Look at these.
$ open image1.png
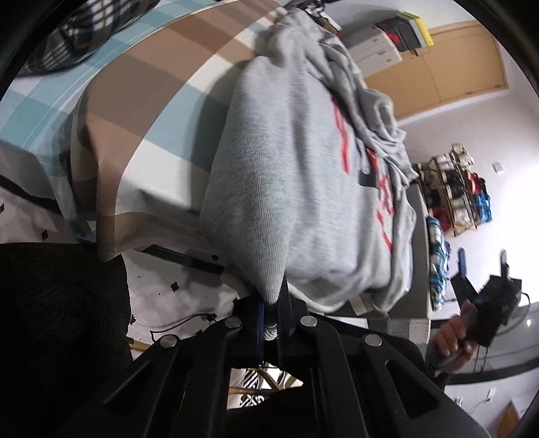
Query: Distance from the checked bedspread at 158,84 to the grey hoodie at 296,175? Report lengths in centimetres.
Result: Roughly 13.0cm.
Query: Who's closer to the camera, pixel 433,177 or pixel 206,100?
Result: Pixel 206,100.
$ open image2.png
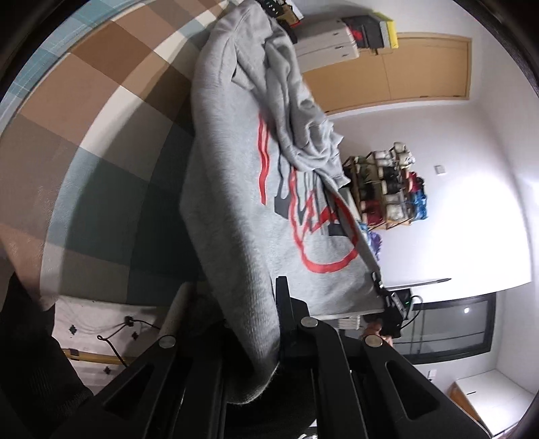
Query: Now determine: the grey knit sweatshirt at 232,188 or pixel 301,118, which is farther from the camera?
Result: Pixel 301,118.
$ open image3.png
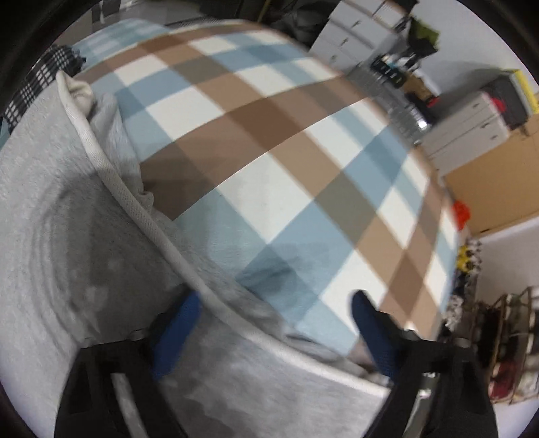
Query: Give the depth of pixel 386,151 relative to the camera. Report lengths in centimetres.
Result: Roughly 27.5cm.
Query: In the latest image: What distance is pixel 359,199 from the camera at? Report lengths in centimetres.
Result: Roughly 22.3cm.
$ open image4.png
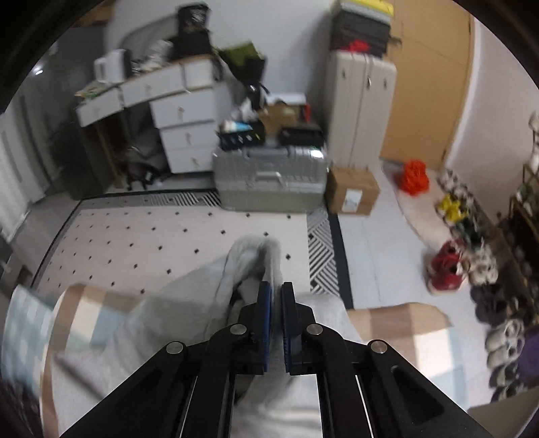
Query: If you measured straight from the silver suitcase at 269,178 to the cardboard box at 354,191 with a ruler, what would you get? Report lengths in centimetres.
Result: Roughly 41.1cm.
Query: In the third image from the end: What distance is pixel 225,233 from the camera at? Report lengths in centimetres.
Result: Roughly 10.0cm.
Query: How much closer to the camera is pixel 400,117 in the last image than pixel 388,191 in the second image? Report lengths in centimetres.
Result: 36.5cm.
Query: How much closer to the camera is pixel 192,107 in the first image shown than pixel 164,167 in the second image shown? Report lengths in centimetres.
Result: 3.7cm.
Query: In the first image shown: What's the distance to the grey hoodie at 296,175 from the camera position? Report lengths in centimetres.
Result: Roughly 16.7cm.
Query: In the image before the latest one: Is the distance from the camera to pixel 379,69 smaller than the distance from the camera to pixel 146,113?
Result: No.
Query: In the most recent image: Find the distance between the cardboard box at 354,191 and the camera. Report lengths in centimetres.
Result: Roughly 93.0cm.
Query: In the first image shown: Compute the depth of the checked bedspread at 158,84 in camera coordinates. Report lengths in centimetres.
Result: Roughly 9.9cm.
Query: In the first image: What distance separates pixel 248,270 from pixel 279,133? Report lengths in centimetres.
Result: Roughly 11.6cm.
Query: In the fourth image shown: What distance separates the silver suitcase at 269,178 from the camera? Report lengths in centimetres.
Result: Roughly 88.2cm.
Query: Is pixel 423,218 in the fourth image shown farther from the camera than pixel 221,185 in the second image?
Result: Yes.
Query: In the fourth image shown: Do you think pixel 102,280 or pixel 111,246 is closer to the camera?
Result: Pixel 102,280.
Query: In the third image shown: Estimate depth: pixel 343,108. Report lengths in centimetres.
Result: Roughly 26.5cm.
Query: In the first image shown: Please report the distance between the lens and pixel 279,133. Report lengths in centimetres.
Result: Roughly 16.0cm.
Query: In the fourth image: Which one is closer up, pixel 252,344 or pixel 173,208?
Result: Pixel 252,344.
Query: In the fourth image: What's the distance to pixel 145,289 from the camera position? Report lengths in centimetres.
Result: Roughly 76.6cm.
